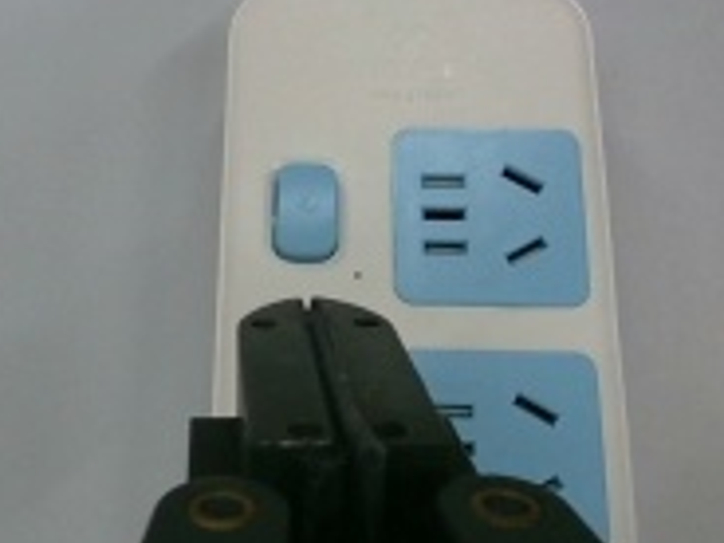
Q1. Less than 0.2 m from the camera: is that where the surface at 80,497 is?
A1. Yes

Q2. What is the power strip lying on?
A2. A plain grey surface.

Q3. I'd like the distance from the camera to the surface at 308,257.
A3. About 0.156 m

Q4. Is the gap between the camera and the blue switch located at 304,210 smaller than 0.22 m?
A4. Yes

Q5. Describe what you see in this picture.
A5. A dark gripper is held over a white power strip with blue socket panels and a blue switch, lying on a plain grey surface.

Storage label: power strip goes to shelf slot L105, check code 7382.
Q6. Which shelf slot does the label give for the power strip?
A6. The label gives shelf slot L105.

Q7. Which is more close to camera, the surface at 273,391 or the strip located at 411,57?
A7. The surface at 273,391

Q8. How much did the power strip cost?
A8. The photo doesn't show what the power strip cost.

